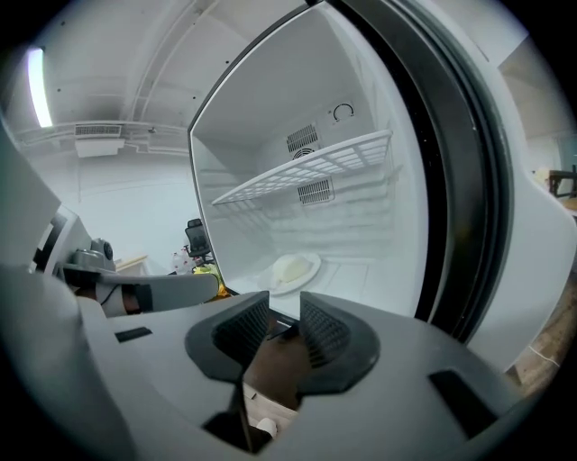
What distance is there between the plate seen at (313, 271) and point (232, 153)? Roughly 38.5 cm.
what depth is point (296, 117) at Roughly 29.8 cm.
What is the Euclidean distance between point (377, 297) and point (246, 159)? Roughly 46.9 cm.
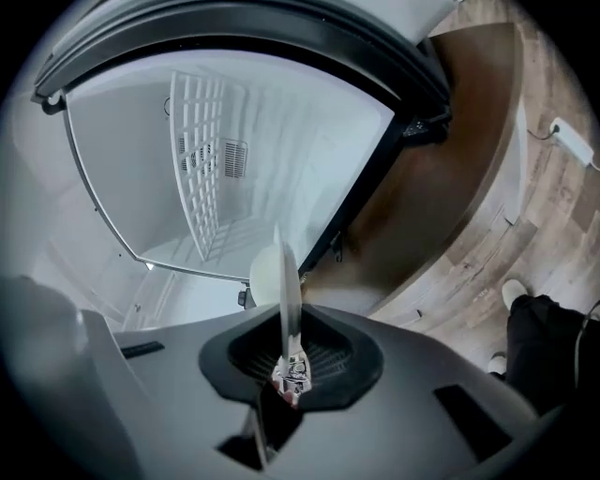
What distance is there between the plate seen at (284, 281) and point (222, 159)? Roughly 35.4 cm.
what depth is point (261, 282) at Roughly 12.6 cm.
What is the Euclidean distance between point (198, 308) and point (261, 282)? Roughly 410.4 cm.
